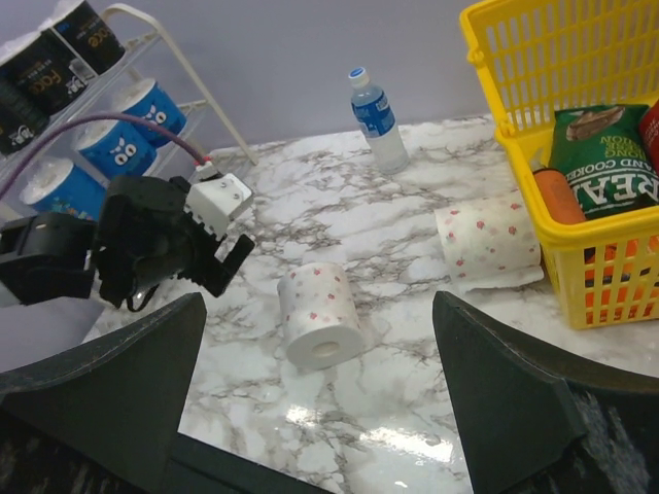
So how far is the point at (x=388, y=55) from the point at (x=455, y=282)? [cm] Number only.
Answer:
47.6
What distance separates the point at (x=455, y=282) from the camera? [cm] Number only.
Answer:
55.2
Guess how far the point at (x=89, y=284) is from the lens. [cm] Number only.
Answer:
38.7
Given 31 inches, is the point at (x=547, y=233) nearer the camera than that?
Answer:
yes
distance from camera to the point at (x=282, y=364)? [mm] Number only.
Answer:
631
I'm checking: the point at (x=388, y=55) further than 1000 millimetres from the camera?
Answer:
no
